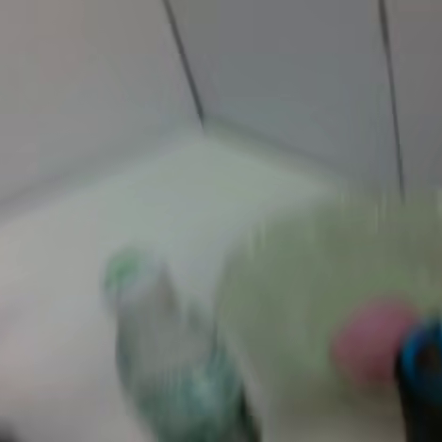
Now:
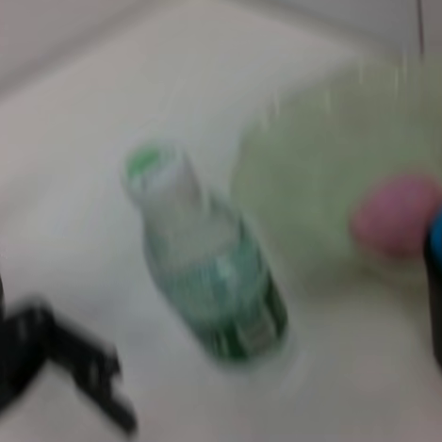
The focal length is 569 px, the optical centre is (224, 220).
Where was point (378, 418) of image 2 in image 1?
out of view
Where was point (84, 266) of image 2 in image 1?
[57, 394]
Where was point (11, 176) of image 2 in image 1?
[2, 301]
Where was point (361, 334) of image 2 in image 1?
out of view
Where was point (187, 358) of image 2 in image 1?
out of view
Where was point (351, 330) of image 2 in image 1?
out of view
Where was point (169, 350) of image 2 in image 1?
out of view
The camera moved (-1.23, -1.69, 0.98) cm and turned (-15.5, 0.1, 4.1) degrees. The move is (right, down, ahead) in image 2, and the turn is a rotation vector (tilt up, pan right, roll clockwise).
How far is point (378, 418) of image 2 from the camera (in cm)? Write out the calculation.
In image 1: out of view, so can't triangulate
Depth ≈ 31.8 cm
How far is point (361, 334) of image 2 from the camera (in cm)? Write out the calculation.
In image 1: out of view, so can't triangulate
Depth ≈ 35.2 cm
